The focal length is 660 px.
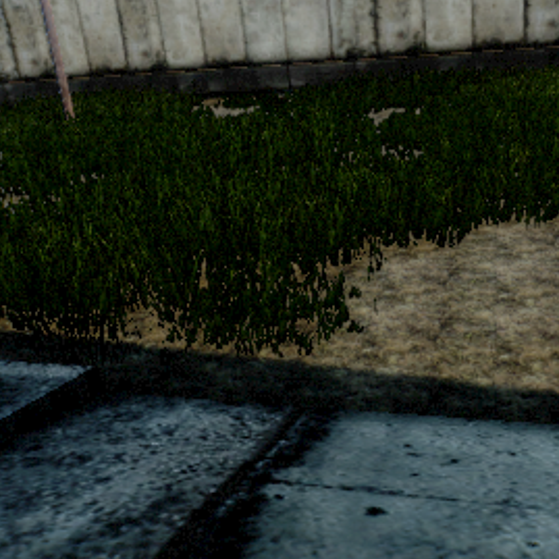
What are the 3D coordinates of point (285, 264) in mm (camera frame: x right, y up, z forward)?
(75, 157, 6186)

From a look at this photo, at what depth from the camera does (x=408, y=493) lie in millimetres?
3154

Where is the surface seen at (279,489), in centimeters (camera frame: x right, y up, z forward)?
(1, -97, 325)

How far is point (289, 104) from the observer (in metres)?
14.9

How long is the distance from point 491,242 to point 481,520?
14.1 feet

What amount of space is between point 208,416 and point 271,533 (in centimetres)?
157

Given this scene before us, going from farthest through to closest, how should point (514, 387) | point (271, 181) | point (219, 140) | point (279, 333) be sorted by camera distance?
point (219, 140), point (271, 181), point (279, 333), point (514, 387)

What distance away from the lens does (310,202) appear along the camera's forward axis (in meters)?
7.60

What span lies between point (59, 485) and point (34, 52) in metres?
19.2

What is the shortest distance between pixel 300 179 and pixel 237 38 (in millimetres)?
10381

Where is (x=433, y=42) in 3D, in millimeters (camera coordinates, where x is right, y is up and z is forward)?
(3952, 6080, 16268)

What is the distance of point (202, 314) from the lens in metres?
5.85

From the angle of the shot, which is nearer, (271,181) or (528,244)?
(528,244)

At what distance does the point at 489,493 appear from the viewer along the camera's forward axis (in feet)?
10.2

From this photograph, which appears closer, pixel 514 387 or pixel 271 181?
pixel 514 387

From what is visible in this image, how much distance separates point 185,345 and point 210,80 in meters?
14.6

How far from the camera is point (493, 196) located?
7.82 meters

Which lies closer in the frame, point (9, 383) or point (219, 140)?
point (9, 383)

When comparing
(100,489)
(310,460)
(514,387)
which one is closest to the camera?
(100,489)

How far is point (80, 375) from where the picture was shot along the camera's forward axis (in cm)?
479

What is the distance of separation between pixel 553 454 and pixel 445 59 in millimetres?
14618

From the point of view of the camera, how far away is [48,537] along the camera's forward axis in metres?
2.89

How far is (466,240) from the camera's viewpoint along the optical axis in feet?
22.4
